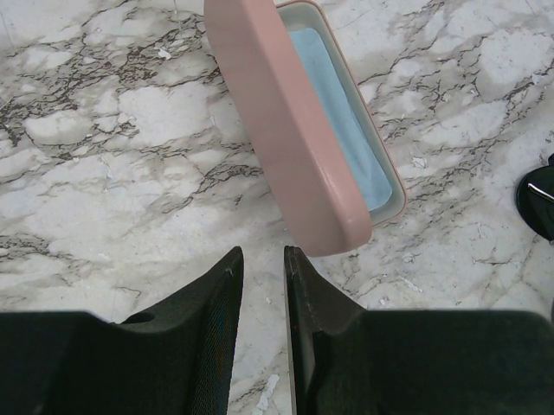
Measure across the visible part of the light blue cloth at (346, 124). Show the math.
Physical size ~ 13.8 cm
Edge pixels: (303, 30), (383, 205)
Apparent size = sqrt((383 - 303)**2 + (205 - 30)**2) = 192 px
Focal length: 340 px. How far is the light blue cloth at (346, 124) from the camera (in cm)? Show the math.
Depth = focal length * physical size / apparent size = 340 * 13.8 / 192 = 24.4 cm
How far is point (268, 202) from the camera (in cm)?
22.4
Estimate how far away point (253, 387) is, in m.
0.209
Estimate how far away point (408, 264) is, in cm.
23.0
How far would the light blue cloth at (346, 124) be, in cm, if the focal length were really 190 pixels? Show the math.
Depth = focal length * physical size / apparent size = 190 * 13.8 / 192 = 13.7 cm
